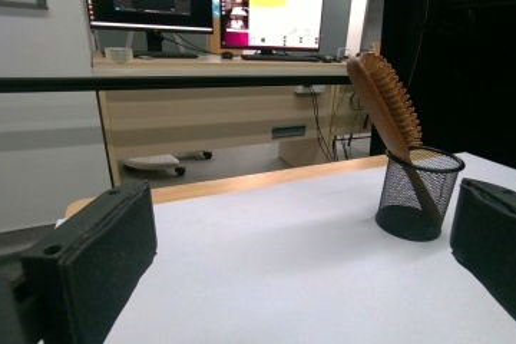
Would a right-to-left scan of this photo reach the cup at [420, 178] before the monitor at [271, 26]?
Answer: Yes
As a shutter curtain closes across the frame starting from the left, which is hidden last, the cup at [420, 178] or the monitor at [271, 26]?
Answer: The cup
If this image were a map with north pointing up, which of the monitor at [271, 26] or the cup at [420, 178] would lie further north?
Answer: The monitor
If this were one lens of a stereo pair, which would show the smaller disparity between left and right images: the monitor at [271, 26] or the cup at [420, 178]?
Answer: The monitor
